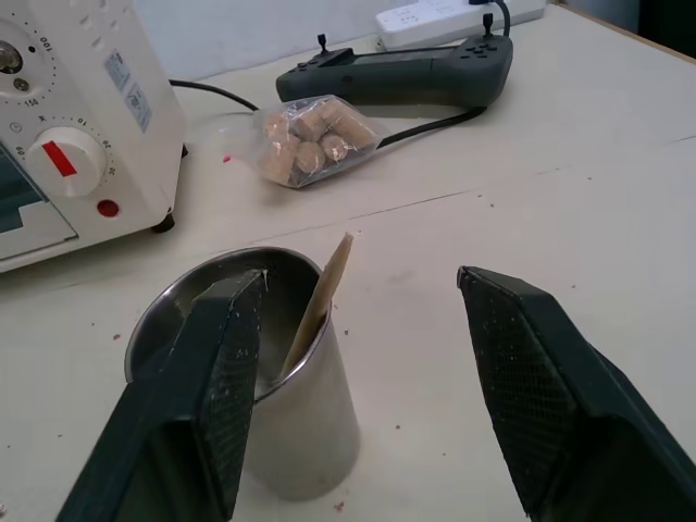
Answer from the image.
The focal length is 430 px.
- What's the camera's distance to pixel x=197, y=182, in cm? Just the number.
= 38.6
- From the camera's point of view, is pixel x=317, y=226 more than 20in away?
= no
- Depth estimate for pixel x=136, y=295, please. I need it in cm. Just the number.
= 29.5
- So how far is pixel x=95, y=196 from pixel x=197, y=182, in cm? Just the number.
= 12.1
